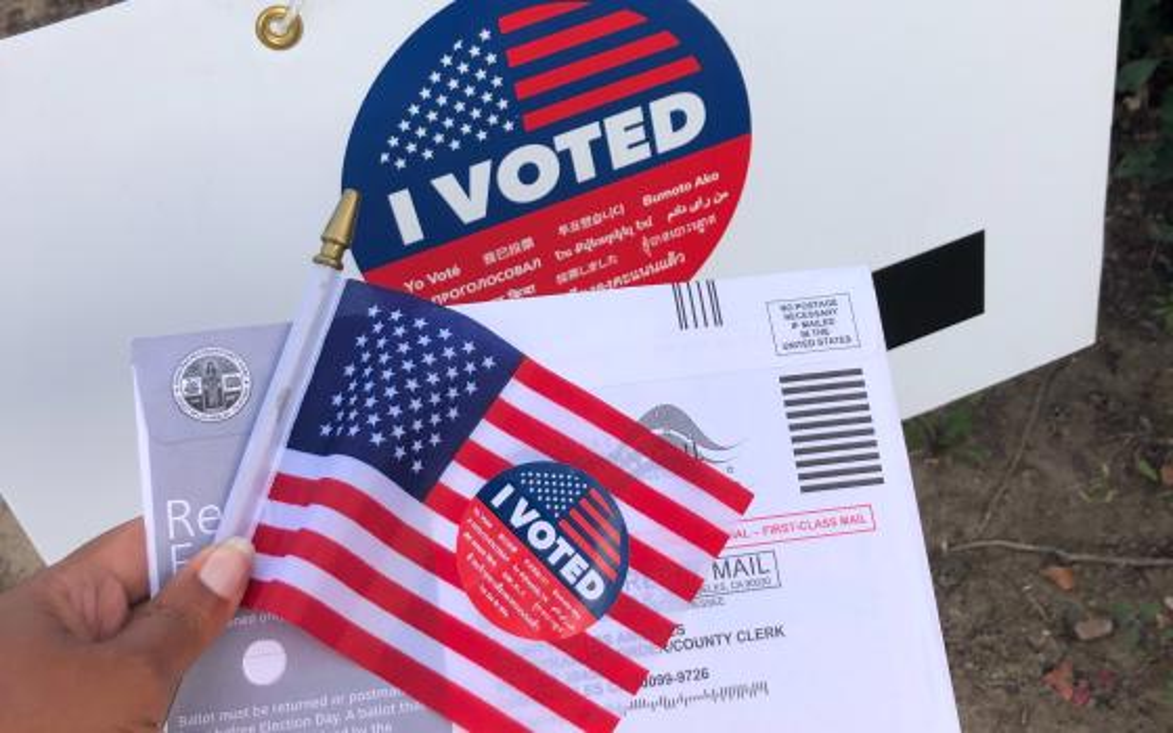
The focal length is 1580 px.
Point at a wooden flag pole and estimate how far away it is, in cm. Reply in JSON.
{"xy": [292, 378], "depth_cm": 48.8}
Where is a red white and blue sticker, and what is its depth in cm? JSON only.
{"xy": [543, 551], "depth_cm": 49.5}
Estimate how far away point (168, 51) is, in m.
0.564
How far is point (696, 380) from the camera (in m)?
0.510
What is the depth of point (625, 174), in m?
0.616
